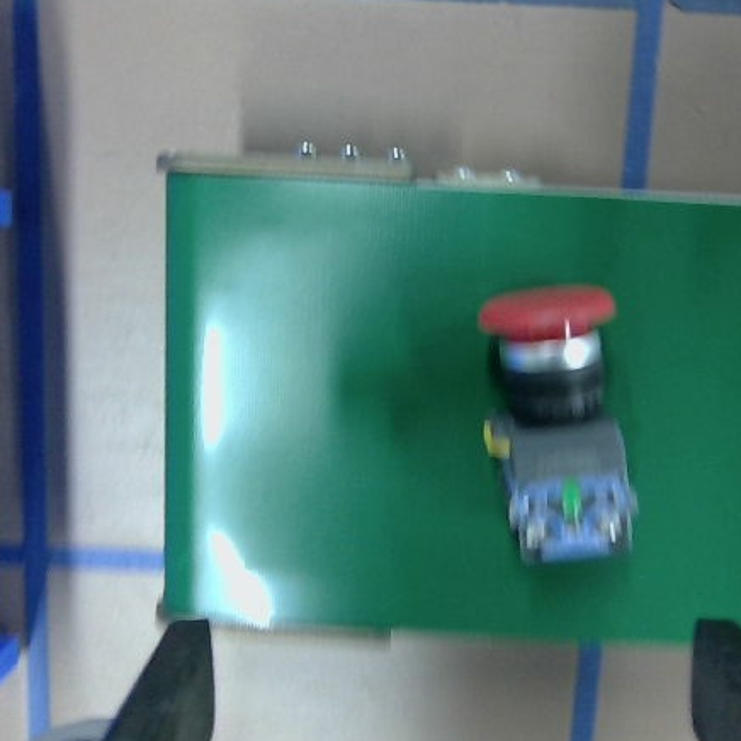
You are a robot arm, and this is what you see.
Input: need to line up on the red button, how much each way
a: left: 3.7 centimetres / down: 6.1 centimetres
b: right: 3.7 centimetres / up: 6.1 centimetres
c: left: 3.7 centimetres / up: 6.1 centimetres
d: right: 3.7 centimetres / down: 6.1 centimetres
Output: b
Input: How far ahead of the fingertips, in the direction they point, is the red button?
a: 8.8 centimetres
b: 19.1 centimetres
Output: a
